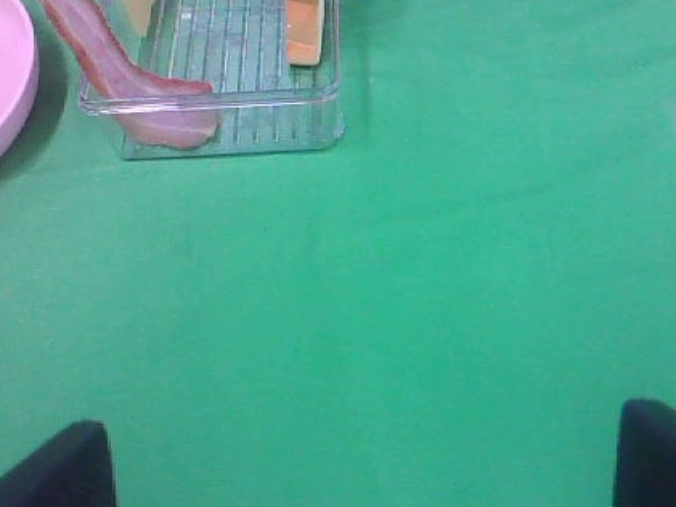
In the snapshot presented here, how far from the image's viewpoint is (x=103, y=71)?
1.340 feet

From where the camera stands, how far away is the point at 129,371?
0.367m

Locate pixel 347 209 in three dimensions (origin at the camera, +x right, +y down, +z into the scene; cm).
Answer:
(0.5, -2.3, 41.1)

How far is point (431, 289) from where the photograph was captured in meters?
0.381

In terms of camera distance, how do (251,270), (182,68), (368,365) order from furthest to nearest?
(182,68) > (251,270) > (368,365)

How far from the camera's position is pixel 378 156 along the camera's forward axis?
43.0 cm

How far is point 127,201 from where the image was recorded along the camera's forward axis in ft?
1.386

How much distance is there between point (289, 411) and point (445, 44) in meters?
0.245

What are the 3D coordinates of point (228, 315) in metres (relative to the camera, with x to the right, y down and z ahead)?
(-0.052, 0.029, 0.381)

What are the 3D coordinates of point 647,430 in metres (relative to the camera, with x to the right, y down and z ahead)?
(0.041, 0.024, 0.107)

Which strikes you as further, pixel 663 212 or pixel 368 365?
pixel 663 212

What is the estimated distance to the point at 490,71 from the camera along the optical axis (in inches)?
18.12

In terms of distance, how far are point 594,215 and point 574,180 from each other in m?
0.024

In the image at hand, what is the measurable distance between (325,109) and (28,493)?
35.1 centimetres

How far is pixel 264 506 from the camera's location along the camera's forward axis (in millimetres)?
329

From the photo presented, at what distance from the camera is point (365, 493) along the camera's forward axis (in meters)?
0.329

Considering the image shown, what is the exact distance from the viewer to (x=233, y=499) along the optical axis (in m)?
0.331

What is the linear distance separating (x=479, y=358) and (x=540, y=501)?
0.219 ft

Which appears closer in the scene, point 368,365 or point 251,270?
point 368,365

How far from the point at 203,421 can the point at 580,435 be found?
16.1 centimetres

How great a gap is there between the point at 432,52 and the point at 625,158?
0.128 meters

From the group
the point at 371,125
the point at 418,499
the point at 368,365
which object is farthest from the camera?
the point at 371,125

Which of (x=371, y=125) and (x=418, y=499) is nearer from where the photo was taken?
(x=418, y=499)
